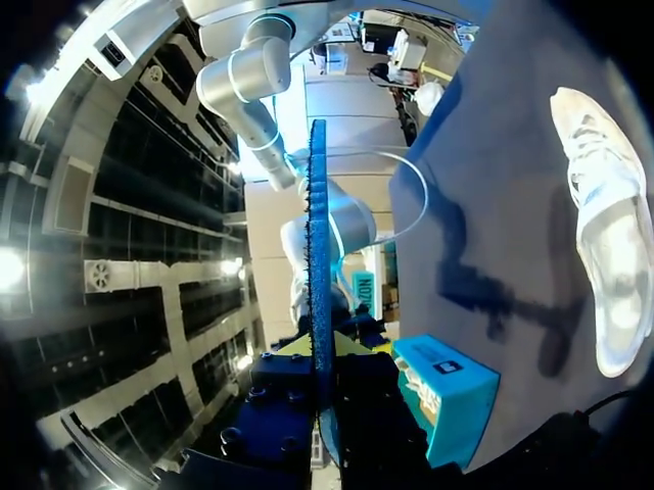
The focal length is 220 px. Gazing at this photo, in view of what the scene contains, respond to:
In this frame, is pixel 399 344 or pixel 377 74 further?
pixel 377 74

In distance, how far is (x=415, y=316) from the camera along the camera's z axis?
727mm

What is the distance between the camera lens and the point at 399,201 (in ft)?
2.83

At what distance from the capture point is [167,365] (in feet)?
11.35

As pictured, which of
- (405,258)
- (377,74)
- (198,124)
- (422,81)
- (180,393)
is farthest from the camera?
(198,124)

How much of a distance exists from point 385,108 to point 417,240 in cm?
232.3

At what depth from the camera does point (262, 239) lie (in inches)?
87.53

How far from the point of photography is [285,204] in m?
2.16

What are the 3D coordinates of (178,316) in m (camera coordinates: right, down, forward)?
(-3.547, 1.615, 4.168)

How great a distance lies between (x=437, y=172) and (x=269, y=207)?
1.89m

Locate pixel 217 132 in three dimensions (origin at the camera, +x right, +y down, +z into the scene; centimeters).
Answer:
(-334.9, -366.6, 537.1)

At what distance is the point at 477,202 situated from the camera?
0.36m

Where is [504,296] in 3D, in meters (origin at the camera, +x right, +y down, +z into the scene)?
(0.324, 0.084, 0.284)

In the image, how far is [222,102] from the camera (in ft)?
1.02

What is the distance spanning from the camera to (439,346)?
48.8 centimetres

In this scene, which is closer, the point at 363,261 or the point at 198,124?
the point at 363,261

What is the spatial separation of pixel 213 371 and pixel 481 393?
6815 millimetres

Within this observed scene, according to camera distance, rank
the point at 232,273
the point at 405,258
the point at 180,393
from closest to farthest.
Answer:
the point at 405,258 → the point at 180,393 → the point at 232,273

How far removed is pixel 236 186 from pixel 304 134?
571.3 centimetres

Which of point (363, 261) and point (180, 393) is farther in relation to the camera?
point (180, 393)

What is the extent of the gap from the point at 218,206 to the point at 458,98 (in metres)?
6.57

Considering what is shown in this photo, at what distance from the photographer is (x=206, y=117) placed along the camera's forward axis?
15.726 ft

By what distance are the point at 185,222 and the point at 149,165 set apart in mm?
1755
